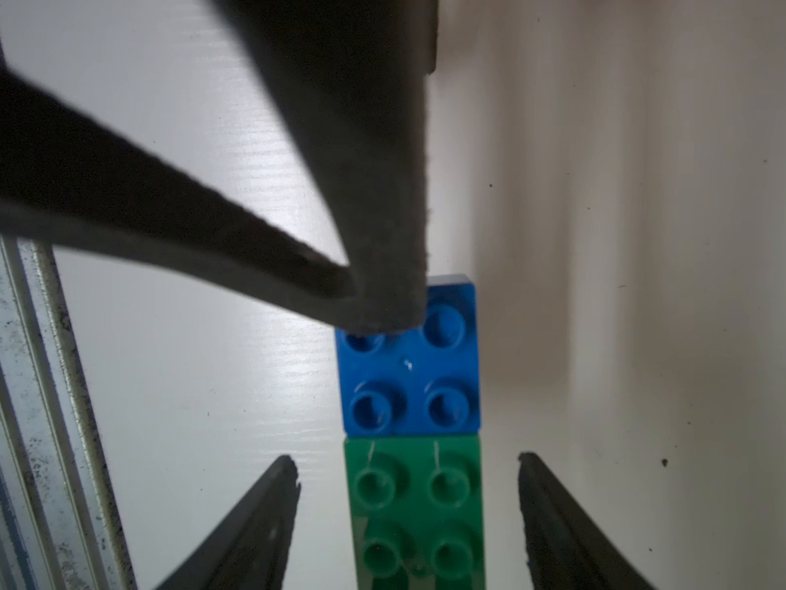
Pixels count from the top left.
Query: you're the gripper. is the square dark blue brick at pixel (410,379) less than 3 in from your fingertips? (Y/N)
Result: Y.
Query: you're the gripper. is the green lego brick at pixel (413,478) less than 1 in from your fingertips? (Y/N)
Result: Y.
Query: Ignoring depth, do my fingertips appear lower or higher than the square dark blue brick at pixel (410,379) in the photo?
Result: Lower.
